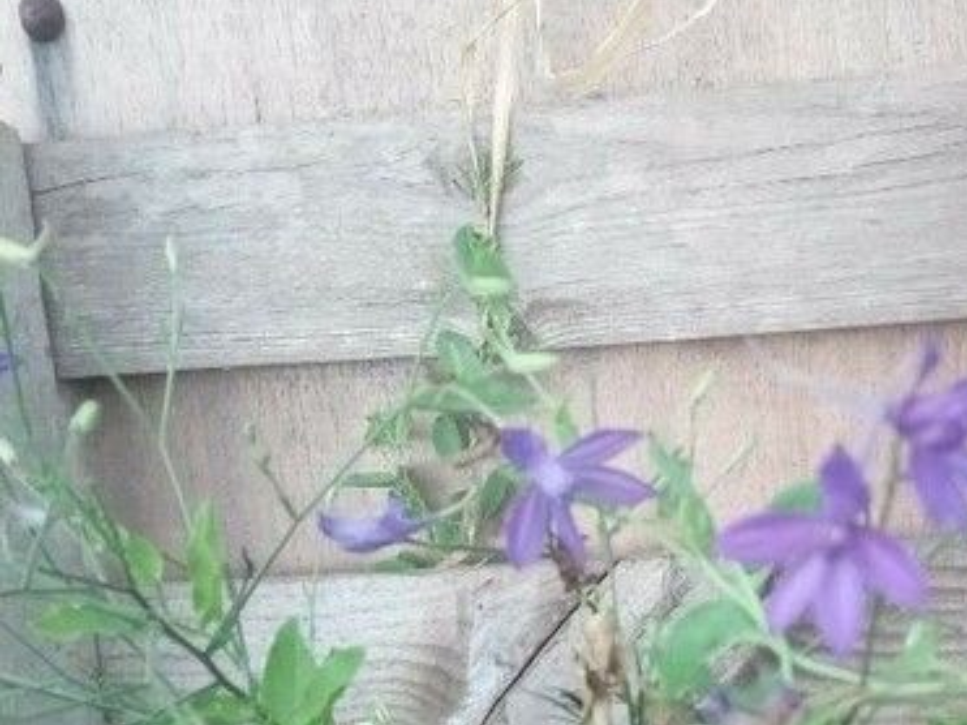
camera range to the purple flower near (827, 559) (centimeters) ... 46.5
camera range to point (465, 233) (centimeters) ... 76.7
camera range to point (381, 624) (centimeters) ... 81.4
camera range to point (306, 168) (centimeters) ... 79.4
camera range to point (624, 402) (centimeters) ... 82.0
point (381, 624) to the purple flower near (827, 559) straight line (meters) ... 0.379
